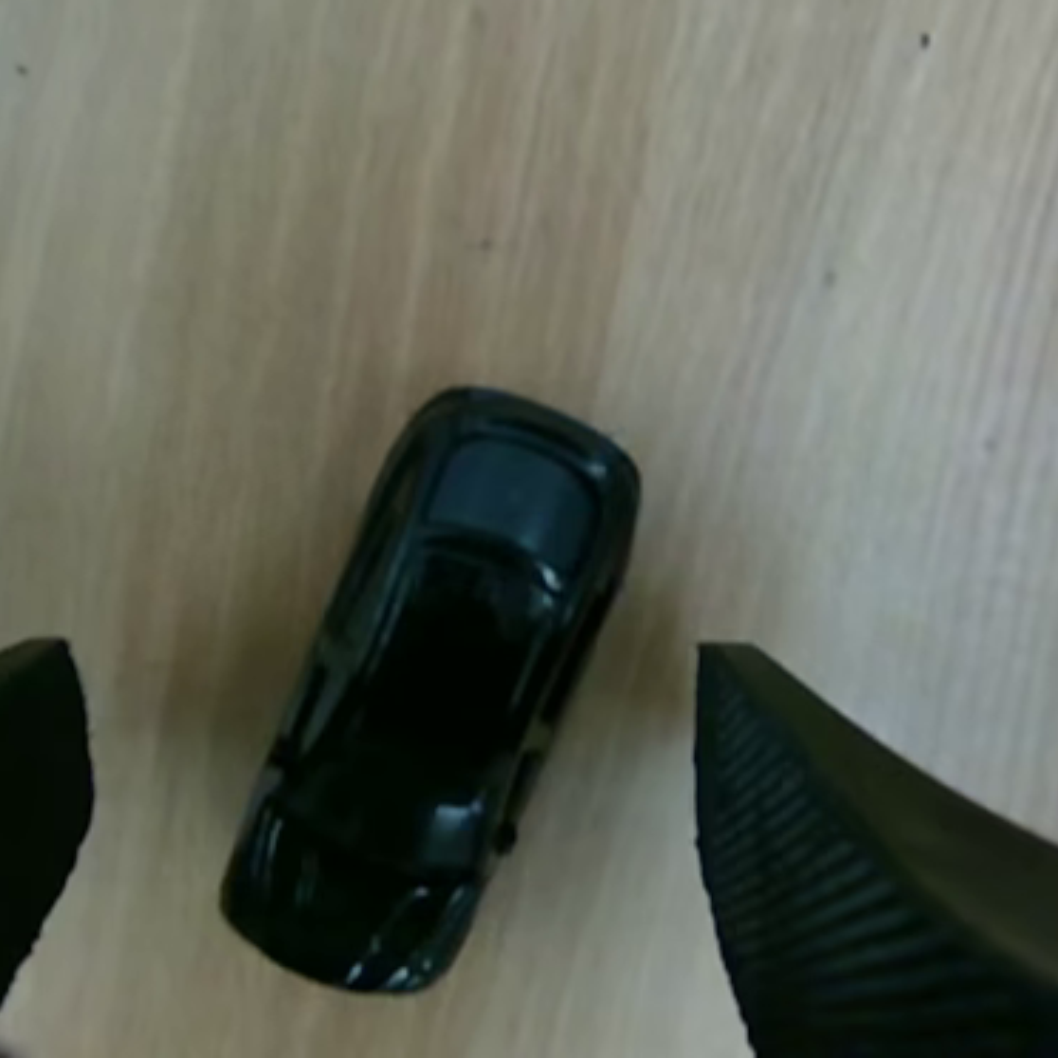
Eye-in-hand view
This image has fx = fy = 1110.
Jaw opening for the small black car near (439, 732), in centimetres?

2.7 cm.

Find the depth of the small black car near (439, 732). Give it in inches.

4.4 in.

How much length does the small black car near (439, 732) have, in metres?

0.067 m.

